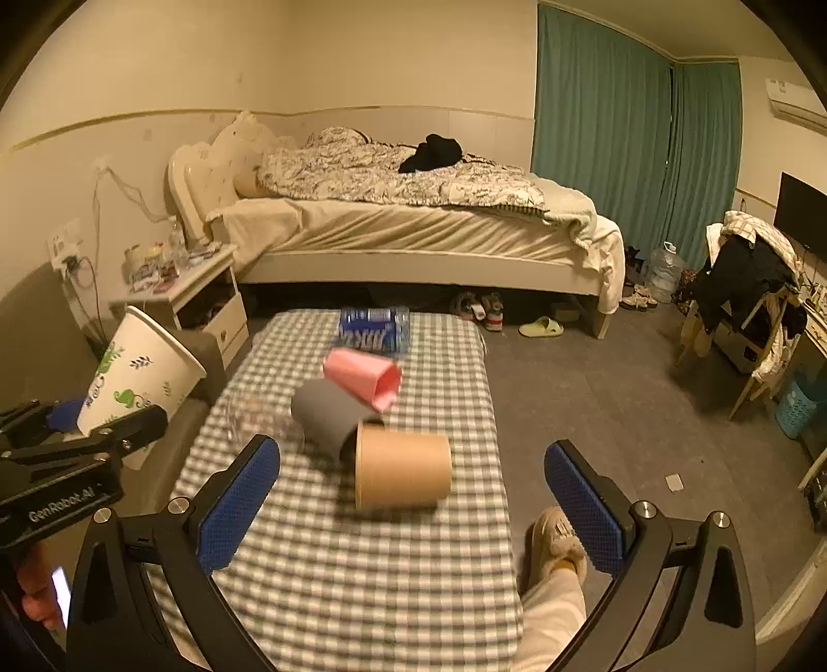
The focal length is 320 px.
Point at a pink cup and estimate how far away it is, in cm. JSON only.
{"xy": [371, 379], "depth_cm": 39.4}
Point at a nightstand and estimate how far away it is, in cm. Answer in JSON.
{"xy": [205, 300], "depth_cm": 126.1}
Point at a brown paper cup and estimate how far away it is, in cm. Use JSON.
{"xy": [400, 468], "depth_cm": 27.5}
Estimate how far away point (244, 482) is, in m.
0.082
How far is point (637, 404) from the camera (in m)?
1.135
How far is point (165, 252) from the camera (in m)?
1.079
